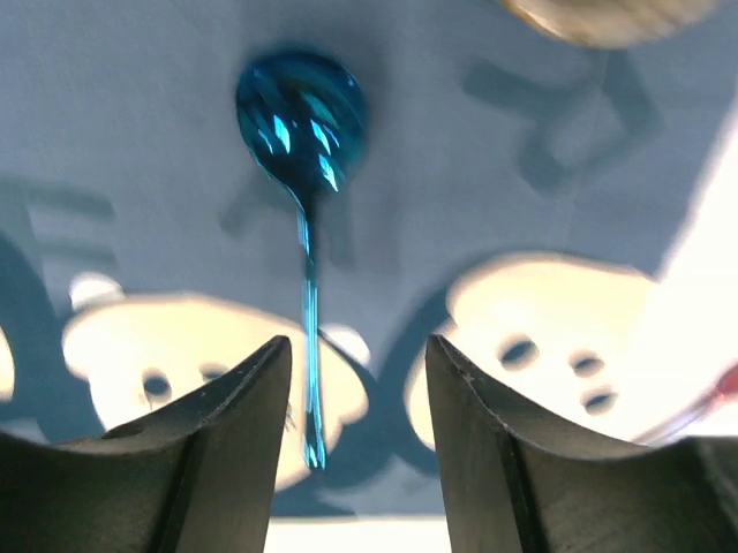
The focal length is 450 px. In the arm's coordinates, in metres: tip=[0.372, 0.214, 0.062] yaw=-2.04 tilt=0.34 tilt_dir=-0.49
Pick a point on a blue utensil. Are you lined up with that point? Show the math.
Blue utensil: at (301, 106)
Spot straight below the gripper: (358, 287)
Error right in the picture ~ -0.017 m
Error up in the picture ~ 0.069 m
Picture right, in the arm's axes = (cos(yaw), sin(yaw)) = (cos(-2.04), sin(-2.04)) = (-0.452, -0.892)
Picture up, in the arm's axes = (-sin(yaw), cos(yaw)) = (0.892, -0.452)
Move = error right * picture right + error up * picture up = -0.017 * (-0.452, -0.892) + 0.069 * (0.892, -0.452) = (0.069, -0.016) m
New position = tip + move = (0.372, 0.214) + (0.069, -0.016) = (0.441, 0.198) m
Length of the move = sqrt(0.069**2 + (-0.016)**2) = 0.071 m
Lined up (within 0.02 m)? 0.071 >= 0.02, so no
